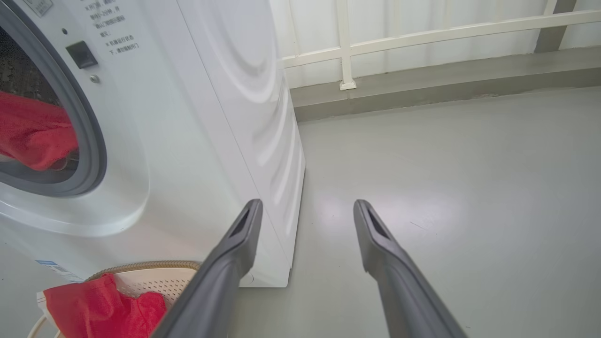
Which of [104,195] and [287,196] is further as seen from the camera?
[287,196]

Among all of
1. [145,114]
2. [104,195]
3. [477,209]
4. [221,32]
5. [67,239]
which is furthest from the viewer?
[477,209]

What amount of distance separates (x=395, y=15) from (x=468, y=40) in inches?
14.48

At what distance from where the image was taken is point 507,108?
77.0 cm

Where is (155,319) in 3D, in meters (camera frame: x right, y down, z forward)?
(-0.259, 0.274, 0.406)

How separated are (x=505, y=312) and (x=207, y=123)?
52.2 centimetres

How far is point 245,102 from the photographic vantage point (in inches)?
12.56

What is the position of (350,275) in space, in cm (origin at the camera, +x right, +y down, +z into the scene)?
(10.4, 21.4, 45.5)

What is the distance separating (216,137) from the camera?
24.2 cm

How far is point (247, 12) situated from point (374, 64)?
86.6 centimetres

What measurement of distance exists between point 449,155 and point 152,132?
0.727 meters

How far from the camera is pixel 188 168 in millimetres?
256

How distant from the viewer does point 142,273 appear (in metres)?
0.416

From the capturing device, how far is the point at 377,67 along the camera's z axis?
1.067 meters

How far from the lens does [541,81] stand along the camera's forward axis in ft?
2.665

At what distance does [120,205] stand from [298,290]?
34.6 centimetres

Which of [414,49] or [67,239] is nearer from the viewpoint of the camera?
[67,239]

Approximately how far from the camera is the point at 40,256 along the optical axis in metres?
0.466

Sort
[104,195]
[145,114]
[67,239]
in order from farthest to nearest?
[67,239], [104,195], [145,114]

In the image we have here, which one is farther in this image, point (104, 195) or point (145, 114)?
point (104, 195)

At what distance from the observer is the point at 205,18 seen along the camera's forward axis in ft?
0.773

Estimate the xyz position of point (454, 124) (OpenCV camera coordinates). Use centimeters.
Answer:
(53.3, -15.1, 77.7)

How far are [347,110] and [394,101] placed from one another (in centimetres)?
19.0
